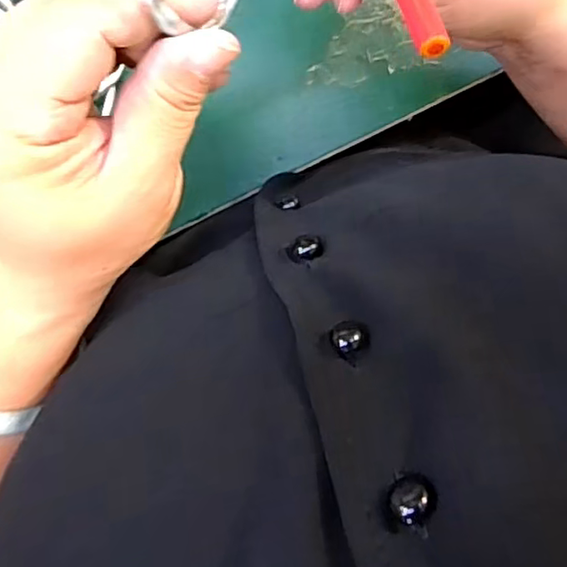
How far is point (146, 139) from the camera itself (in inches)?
6.81

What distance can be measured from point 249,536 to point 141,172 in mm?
100

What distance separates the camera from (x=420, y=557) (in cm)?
13.5

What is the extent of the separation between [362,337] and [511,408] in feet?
0.150

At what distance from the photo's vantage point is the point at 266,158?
31.7 centimetres

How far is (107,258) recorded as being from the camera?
19.6 centimetres

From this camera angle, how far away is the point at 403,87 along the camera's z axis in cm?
30.6

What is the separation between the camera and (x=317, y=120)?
12.25 inches

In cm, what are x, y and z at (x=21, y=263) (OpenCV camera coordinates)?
(-7.5, -0.8, 19.3)

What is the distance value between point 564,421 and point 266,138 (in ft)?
0.720

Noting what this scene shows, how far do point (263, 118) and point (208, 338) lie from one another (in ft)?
0.510

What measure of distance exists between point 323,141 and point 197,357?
16.1 cm

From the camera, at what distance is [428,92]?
30.5 centimetres

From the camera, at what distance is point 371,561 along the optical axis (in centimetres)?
13.8

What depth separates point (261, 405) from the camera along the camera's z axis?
0.171 m

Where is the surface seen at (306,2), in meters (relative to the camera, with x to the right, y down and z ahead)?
(0.009, -0.105, 0.206)

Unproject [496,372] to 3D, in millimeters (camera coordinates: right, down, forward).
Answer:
(57, 22, 154)
